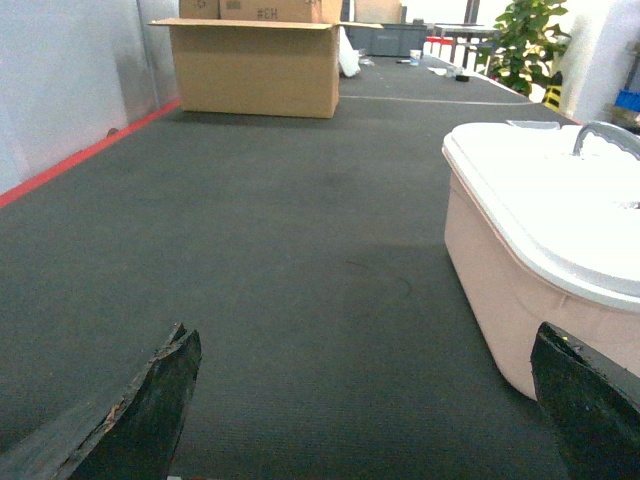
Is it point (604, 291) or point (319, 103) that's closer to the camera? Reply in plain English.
Point (604, 291), it seems.
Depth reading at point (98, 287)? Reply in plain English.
Estimated at 0.468 meters.
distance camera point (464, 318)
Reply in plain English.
It's 0.434 meters away.
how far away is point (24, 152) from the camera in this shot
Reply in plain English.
0.752 meters from the camera.
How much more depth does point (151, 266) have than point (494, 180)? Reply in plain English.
I'd say 0.161 meters.
